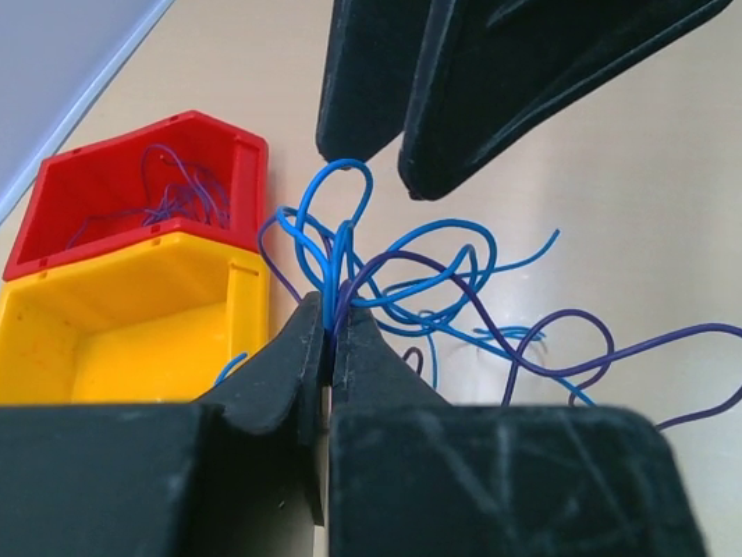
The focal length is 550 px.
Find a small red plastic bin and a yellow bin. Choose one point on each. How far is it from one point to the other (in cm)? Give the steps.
Small red plastic bin: pixel (91, 191), depth ~ 46.6 cm
Yellow bin: pixel (142, 320), depth ~ 42.0 cm
Difference across the image ~ 12.2 cm
Depth difference = 46.6 - 42.0 = 4.6 cm
Total distance = sqrt(difference across the image**2 + depth difference**2) = sqrt(12.2**2 + 4.6**2) = 13.0 cm
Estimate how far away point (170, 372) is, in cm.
38.9
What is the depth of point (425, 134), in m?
0.11
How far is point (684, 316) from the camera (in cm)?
31.2
